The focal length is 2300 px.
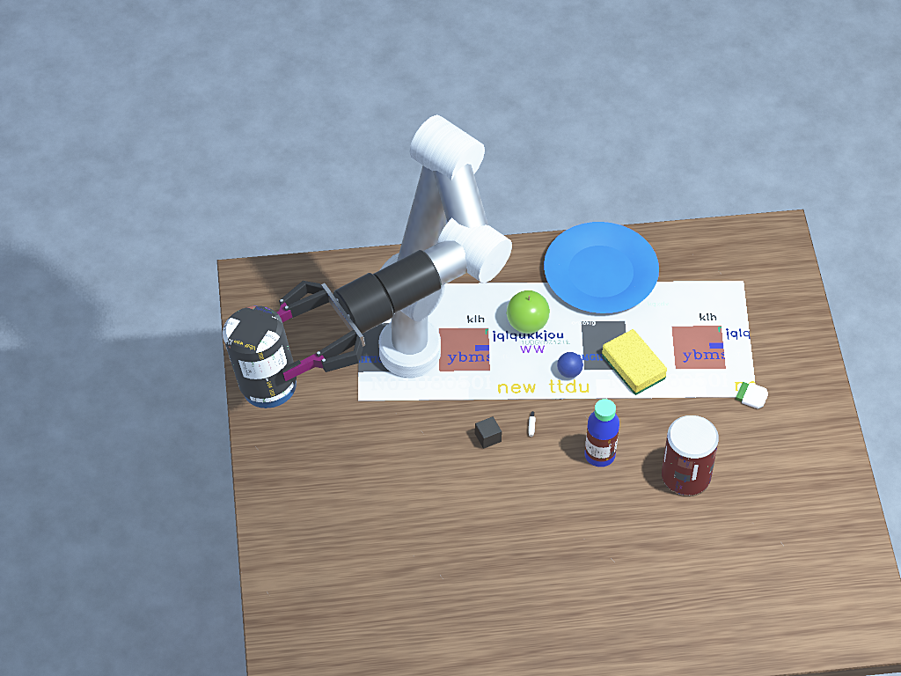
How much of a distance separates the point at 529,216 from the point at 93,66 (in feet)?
3.151

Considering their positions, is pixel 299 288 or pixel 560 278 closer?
pixel 299 288

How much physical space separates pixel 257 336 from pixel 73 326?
4.279 feet

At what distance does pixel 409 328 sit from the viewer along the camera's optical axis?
3.433 m

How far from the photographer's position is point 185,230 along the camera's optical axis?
4.446m

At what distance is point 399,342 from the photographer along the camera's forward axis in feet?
11.386

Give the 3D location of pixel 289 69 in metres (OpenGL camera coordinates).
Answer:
(-0.329, 0.546, -4.689)

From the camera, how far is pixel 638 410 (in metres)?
3.475

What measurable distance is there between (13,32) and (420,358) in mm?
1660

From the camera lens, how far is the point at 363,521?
3358 mm

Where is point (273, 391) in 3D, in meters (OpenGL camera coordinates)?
(-0.242, -0.073, -3.147)

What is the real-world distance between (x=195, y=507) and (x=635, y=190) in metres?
1.094

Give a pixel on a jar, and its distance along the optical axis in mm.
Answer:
[260, 356], 3083 mm

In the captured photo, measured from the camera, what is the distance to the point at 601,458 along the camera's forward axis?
3.396 meters

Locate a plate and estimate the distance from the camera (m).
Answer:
(601, 267), 3.626 m

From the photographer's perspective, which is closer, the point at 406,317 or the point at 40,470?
the point at 406,317

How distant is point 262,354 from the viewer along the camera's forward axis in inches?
121.34

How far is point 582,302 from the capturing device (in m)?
3.575

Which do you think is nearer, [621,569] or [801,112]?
[621,569]
